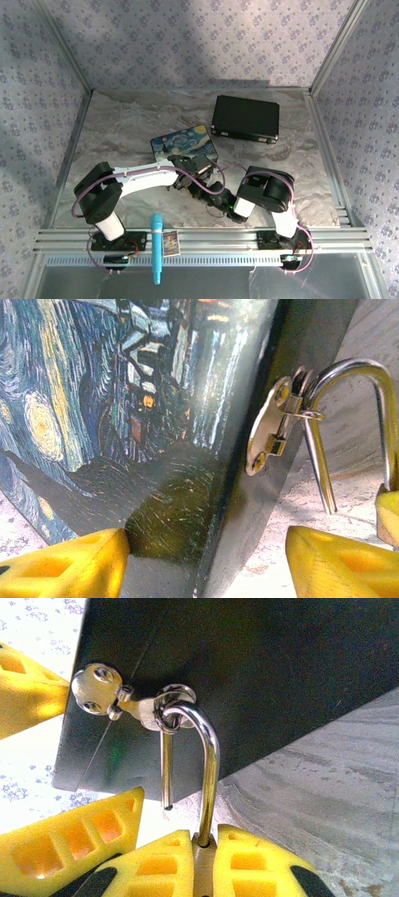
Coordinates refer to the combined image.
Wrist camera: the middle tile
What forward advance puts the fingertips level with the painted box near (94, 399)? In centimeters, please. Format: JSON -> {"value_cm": 0.6}
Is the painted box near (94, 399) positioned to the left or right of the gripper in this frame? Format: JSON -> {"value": "left"}
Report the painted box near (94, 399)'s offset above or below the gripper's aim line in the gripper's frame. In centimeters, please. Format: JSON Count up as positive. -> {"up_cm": 5.2}
